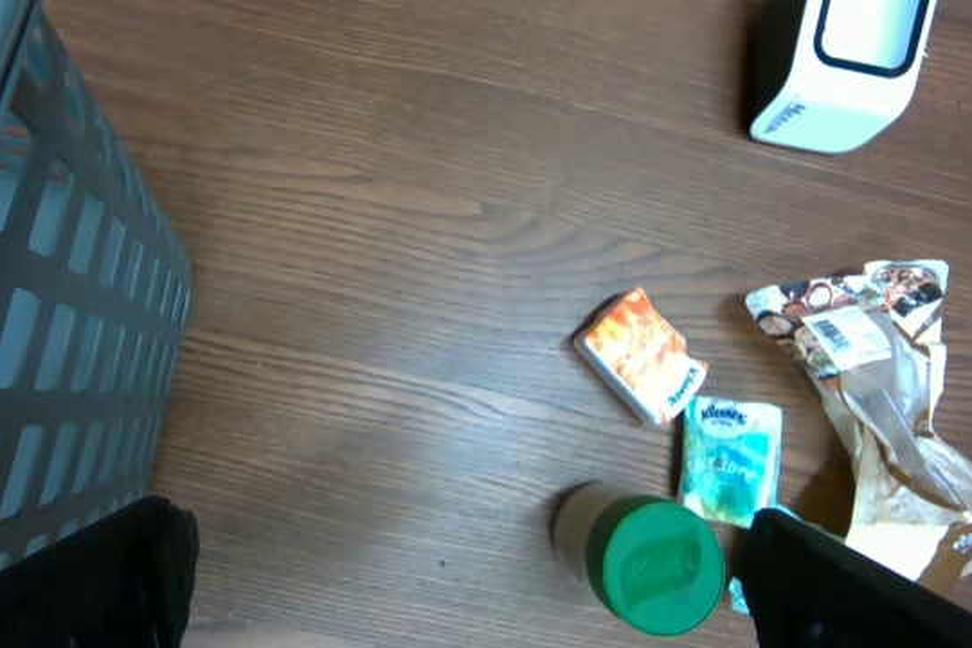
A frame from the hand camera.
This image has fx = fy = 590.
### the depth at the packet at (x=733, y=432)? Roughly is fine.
about 36 centimetres

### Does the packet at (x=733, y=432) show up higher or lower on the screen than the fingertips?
higher

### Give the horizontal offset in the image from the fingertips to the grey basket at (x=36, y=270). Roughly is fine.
left by 11 centimetres

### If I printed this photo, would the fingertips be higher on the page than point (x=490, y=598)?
yes

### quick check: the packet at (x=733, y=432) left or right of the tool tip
right

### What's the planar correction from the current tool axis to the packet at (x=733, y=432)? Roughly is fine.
right by 17 centimetres, down by 15 centimetres

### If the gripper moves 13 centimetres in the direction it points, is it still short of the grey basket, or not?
no

